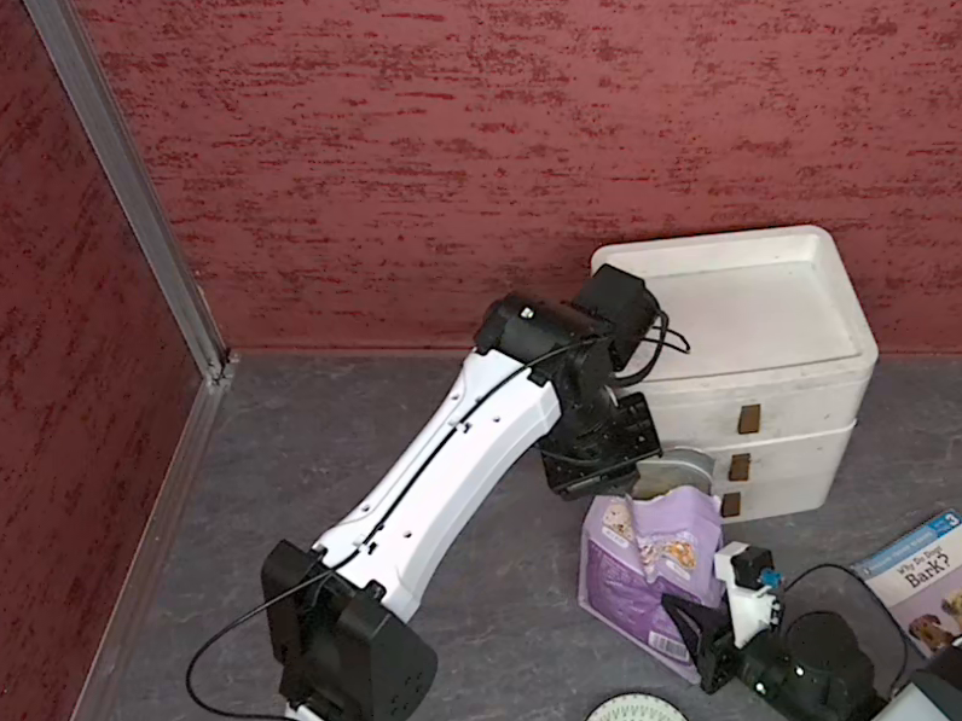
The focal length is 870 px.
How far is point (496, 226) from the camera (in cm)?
109.5
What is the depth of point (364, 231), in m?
1.104
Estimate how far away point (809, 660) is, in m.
0.720
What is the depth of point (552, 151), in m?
1.012
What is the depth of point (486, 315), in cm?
62.3
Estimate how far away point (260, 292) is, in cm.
119.1
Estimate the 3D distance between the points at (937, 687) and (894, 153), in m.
0.692
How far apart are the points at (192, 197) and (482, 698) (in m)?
0.698
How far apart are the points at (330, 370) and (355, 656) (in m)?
0.776
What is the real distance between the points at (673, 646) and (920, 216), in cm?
62.0
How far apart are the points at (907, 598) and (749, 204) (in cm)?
50.4
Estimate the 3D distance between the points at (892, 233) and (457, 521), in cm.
78.5
